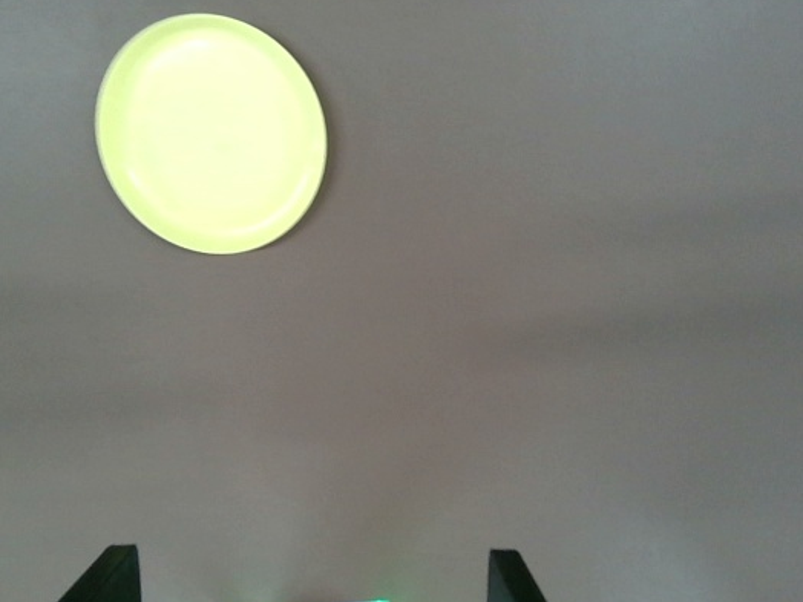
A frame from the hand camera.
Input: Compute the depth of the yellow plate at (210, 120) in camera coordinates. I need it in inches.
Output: It's roughly 19.2 inches from the lens.
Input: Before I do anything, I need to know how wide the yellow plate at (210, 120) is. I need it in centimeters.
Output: Just about 18.8 centimeters.
